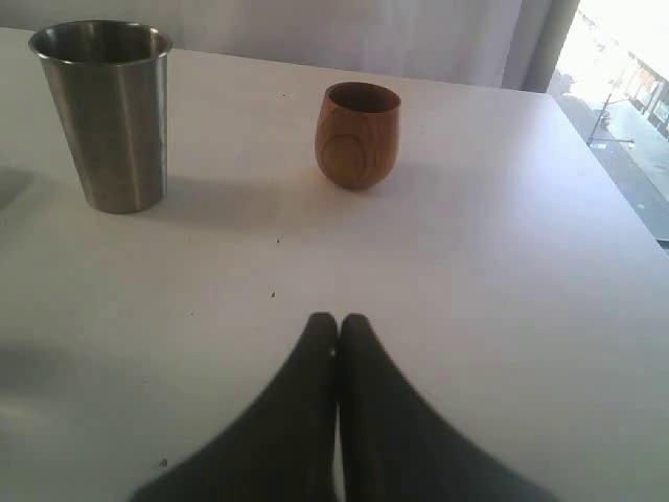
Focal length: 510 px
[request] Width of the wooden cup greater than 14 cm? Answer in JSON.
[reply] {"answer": false}
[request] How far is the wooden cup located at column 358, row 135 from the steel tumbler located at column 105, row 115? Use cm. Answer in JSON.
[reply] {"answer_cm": 18.6}
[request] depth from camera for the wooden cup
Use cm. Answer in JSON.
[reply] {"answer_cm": 41.6}
